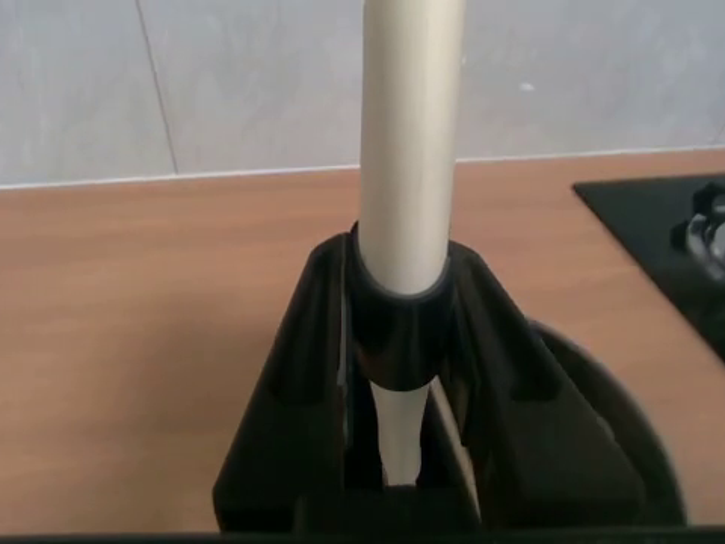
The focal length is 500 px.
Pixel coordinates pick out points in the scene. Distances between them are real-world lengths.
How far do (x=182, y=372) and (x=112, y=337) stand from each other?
2.94 inches

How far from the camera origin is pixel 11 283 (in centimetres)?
45.5

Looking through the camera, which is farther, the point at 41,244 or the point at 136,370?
the point at 41,244

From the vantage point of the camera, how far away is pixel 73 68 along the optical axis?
21.51 inches

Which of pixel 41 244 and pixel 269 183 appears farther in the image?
pixel 269 183

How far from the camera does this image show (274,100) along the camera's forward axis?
620 mm

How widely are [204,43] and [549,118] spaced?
0.49 meters

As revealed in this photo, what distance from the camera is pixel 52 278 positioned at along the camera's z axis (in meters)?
0.47

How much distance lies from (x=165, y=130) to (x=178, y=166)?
4.9cm

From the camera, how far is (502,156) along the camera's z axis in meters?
0.76

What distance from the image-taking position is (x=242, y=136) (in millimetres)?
633

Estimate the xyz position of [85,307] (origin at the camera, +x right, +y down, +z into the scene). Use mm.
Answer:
(-252, 32, 443)

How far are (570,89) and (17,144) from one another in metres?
0.73

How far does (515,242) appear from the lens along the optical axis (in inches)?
23.20

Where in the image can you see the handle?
(410, 136)

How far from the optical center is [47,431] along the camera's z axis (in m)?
0.35

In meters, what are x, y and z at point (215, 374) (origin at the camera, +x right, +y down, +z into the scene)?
(-0.121, 0.085, 0.405)

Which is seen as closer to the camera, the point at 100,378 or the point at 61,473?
the point at 61,473
